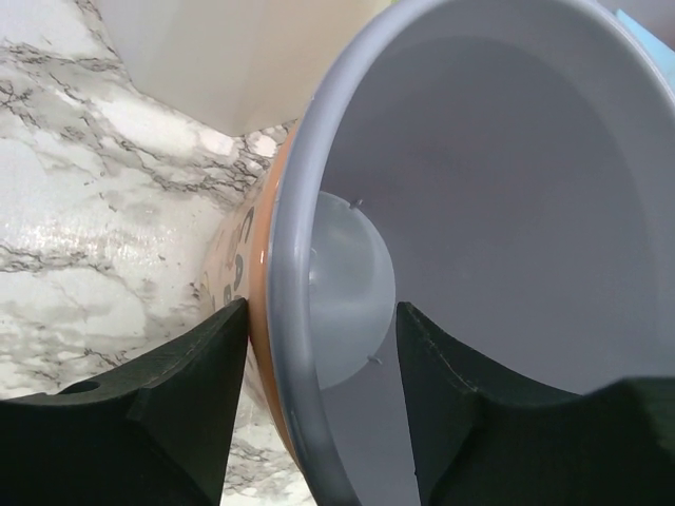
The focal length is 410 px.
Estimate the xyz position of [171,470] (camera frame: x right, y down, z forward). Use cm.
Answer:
(-3.3, 4.1, 8.0)

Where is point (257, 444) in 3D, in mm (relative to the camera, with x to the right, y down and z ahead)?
(-75, 168, 372)

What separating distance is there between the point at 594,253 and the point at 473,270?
6.5 cm

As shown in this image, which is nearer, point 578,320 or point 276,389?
point 276,389

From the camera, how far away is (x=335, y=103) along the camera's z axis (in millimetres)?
116

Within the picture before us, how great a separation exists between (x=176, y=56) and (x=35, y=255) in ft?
0.592

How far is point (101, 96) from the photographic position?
0.332 metres

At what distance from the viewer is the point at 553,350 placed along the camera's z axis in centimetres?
21.6

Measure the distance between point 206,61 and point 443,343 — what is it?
27.2 cm

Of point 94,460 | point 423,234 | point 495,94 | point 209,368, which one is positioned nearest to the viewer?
point 94,460

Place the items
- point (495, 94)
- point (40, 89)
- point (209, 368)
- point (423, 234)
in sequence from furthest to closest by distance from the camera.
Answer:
point (40, 89), point (423, 234), point (495, 94), point (209, 368)

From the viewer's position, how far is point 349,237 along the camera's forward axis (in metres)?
0.285

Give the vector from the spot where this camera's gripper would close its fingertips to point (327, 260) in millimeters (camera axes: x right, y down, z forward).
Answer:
(-2, -17, 129)

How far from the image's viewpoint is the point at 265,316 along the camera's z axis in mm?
110

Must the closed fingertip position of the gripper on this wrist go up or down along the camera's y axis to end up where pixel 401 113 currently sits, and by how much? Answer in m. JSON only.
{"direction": "up", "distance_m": 0.092}

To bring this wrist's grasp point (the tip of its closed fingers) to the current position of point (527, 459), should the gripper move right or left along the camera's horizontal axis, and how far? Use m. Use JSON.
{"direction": "right", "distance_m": 0.031}

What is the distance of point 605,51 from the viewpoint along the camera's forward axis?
0.171 metres

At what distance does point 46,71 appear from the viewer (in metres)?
0.316

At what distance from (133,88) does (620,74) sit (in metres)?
0.345

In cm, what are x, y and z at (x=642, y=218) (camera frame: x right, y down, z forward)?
(15.0, -2.0, 20.3)

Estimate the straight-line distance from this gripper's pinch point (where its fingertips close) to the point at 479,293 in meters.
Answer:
0.133

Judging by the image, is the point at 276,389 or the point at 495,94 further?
the point at 495,94

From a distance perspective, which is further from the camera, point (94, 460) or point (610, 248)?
point (610, 248)

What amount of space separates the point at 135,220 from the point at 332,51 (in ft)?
0.677

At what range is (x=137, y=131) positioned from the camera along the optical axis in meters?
0.343

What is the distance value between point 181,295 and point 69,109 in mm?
171

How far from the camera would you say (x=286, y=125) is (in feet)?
1.334
